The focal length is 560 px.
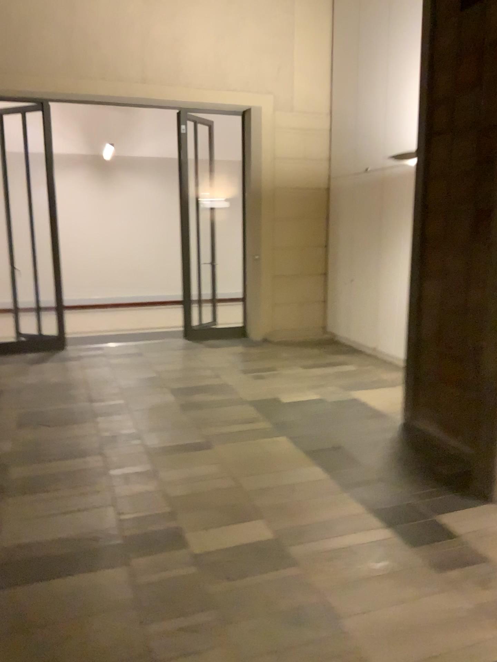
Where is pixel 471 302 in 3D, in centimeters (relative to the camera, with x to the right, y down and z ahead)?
(148, -14, 366)

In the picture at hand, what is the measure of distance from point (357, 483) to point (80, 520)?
1.64 metres

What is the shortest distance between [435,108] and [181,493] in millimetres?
3169

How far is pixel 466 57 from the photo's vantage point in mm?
3648

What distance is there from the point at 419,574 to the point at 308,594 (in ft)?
1.79

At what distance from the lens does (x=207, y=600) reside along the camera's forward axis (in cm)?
236

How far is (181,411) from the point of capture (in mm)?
4730

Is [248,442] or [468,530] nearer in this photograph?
[468,530]

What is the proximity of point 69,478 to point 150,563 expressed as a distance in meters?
1.12

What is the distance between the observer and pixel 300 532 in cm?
288

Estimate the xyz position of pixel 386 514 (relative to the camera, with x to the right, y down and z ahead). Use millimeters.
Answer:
(761, 1052, 3057)

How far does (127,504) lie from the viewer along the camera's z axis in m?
3.18

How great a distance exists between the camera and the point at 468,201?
368 cm

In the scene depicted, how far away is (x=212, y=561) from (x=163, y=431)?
173cm

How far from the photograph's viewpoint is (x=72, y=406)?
16.0ft

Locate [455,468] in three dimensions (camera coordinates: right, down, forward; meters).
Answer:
(1.36, 0.94, 3.62)

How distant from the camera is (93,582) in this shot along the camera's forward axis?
2.48 m

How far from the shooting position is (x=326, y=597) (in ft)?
7.79

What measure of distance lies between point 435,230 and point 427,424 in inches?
57.6
